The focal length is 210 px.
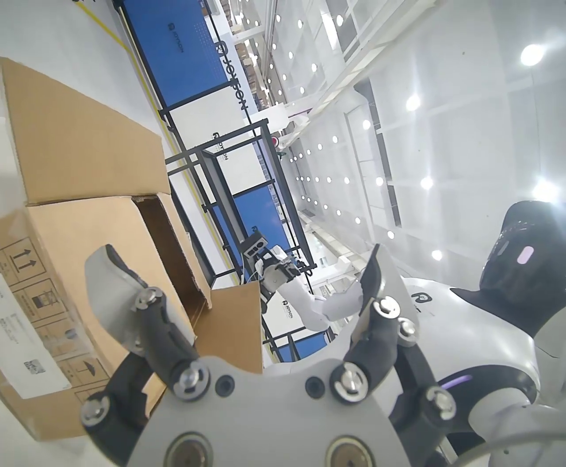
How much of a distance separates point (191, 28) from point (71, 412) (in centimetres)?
361.2

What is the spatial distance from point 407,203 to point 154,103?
5.150 metres

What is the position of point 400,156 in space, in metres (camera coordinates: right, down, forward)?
(2.773, -1.719, 4.397)

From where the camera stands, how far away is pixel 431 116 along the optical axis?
12.158 ft

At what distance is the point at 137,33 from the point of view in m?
2.403

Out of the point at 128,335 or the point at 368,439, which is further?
the point at 128,335

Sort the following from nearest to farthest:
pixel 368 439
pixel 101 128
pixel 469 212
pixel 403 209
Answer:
pixel 368 439
pixel 101 128
pixel 469 212
pixel 403 209

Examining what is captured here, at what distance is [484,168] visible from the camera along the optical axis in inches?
133.04

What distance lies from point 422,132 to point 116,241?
16.917ft

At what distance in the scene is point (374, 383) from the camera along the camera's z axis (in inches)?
2.40

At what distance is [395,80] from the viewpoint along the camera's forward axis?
385.4 cm

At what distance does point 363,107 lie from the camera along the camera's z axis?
448.2 cm

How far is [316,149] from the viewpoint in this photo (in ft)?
20.851

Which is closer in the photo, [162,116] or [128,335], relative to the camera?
[128,335]

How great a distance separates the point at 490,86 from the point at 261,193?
3828 mm

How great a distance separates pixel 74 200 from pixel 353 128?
5.702 m

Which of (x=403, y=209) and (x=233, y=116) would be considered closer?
(x=233, y=116)

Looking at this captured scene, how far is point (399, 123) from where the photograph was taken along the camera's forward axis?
4.141 meters

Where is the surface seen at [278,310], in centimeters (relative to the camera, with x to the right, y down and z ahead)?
(13.5, 117.8, 341.6)

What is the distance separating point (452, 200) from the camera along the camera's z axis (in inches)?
157.69

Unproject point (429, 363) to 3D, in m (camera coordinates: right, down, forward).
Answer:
(0.255, 0.203, 0.323)

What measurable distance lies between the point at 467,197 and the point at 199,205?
4.762m

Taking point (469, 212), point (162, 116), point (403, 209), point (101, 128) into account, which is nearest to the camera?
point (101, 128)
